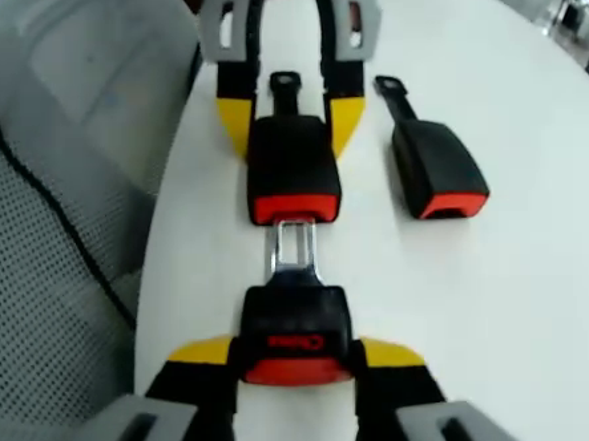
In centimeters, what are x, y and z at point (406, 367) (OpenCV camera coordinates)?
(3.7, 4.9, 7.9)

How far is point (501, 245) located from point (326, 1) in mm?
187

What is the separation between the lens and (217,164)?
185mm

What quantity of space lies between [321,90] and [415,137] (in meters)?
0.102

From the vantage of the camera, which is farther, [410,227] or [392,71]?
[392,71]

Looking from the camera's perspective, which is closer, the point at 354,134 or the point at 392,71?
the point at 354,134

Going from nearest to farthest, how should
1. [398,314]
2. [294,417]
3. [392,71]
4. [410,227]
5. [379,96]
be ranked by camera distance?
[294,417], [398,314], [410,227], [379,96], [392,71]

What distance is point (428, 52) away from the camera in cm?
28.3

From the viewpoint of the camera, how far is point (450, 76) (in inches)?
10.11

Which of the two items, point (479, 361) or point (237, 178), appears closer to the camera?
point (479, 361)

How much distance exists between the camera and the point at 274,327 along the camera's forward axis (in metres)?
0.115

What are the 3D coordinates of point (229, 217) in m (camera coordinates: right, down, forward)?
(-0.039, -0.002, 0.165)

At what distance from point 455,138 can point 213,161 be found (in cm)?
16.9

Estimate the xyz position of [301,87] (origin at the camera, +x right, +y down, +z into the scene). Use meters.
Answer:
(0.006, -0.116, 0.225)

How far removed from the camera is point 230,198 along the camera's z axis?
171 millimetres

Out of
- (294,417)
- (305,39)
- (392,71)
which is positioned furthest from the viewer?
(305,39)

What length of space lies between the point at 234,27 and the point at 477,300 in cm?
20.6

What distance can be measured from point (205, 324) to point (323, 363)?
0.066 m

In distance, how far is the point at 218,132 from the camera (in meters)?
0.200

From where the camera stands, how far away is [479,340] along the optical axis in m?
0.129

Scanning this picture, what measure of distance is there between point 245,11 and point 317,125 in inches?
3.27

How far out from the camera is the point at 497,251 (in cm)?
15.5

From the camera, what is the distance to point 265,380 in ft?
0.343
